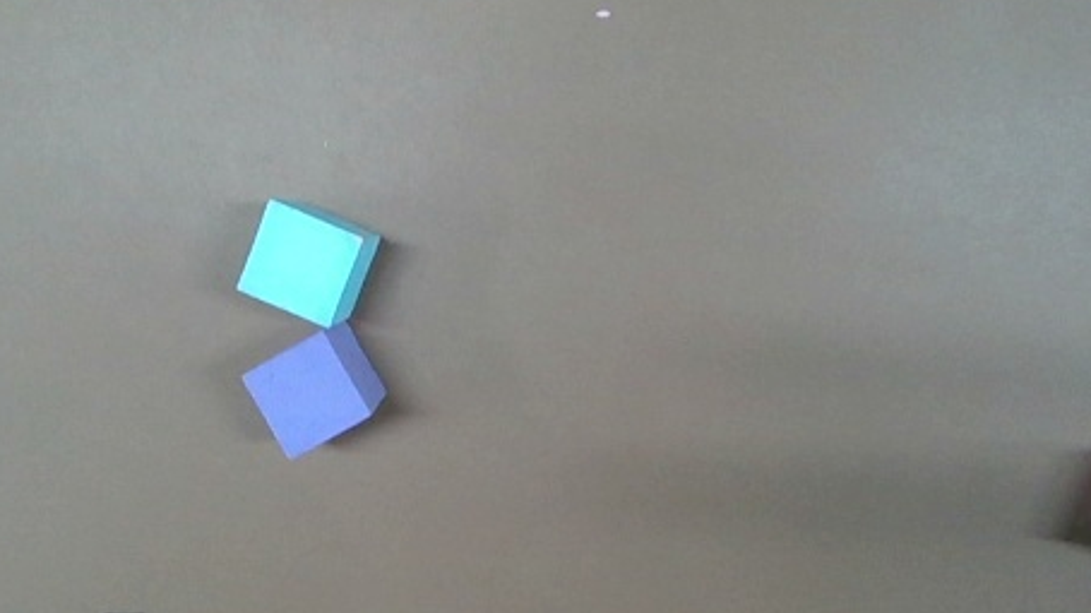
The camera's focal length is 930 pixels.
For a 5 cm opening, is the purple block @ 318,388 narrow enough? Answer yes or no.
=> No
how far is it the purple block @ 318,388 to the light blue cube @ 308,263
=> Just about 7.6 cm.
